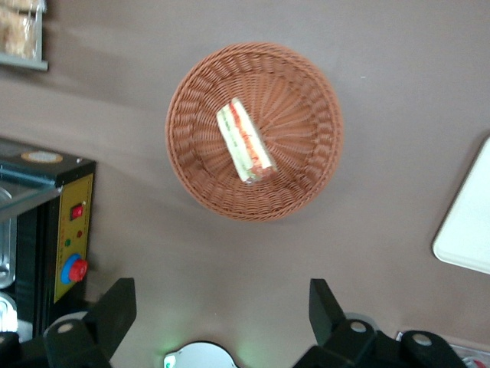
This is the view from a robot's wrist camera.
Q1. Find the gripper displacement, left-right and up-down in the camera view, that aligns it with the sandwich. Measure in cm.
A1. right: 0.8cm / up: 7.6cm

Q2. How far must the end effector move forward until its tips are level with the round reddish-brown basket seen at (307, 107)? Measure in cm.
A2. 37.5cm

Q3. How far to go forward till I'm level with the sandwich? Measure in cm.
A3. 31.0cm

